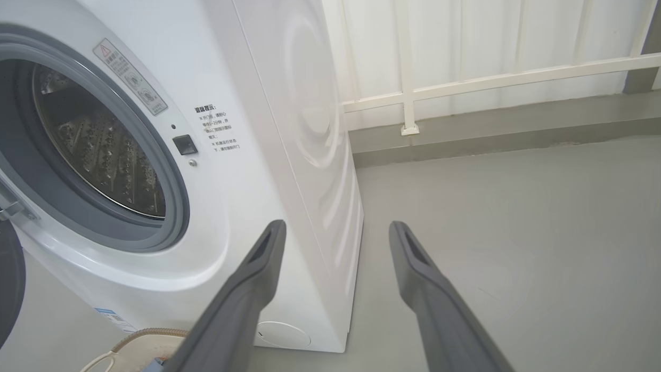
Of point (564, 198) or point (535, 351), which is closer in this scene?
point (535, 351)

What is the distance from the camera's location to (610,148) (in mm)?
860

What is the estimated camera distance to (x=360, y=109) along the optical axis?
1.170 meters

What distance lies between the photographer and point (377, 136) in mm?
1240

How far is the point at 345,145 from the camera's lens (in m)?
0.682

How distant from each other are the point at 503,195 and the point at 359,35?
80.8 cm

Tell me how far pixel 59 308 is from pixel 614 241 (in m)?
1.635

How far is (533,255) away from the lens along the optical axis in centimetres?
59.7

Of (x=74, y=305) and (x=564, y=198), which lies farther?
(x=74, y=305)

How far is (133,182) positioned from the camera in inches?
23.49

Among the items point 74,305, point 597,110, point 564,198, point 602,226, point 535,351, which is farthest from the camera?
point 597,110

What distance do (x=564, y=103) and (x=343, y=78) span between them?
0.910 m

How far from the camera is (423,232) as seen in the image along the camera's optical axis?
0.751 meters

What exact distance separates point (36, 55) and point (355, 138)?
110.6cm

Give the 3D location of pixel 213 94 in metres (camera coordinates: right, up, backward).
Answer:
(-0.106, 0.082, -0.242)

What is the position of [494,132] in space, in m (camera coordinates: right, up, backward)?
(0.613, 0.199, -0.997)

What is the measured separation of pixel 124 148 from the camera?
0.646 m

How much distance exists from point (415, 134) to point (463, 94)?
0.933 ft

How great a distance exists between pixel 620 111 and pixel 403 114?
77.5 centimetres

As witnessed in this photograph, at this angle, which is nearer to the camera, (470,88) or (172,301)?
(172,301)

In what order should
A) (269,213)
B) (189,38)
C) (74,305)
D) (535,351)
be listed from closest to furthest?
(189,38), (269,213), (535,351), (74,305)

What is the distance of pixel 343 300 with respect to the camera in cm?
50.7

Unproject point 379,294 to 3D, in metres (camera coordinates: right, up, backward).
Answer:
(0.114, -0.257, -0.603)
